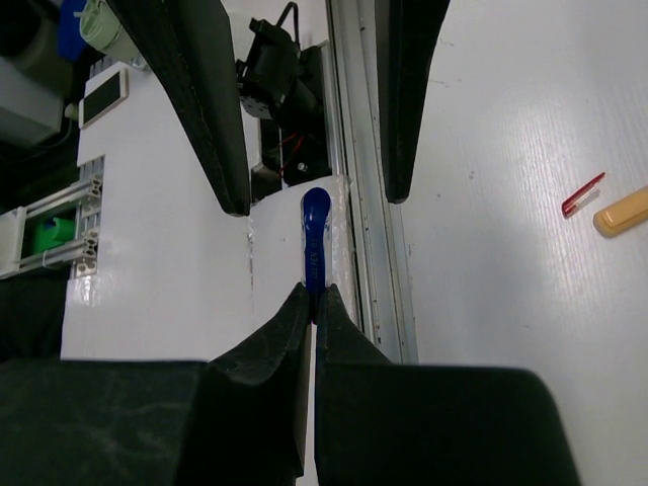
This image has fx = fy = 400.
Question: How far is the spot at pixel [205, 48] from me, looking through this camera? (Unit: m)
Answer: 0.092 m

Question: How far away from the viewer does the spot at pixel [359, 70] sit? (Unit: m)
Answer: 0.533 m

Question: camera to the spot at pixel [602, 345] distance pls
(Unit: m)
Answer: 0.340 m

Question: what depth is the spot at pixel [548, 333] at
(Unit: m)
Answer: 0.362 m

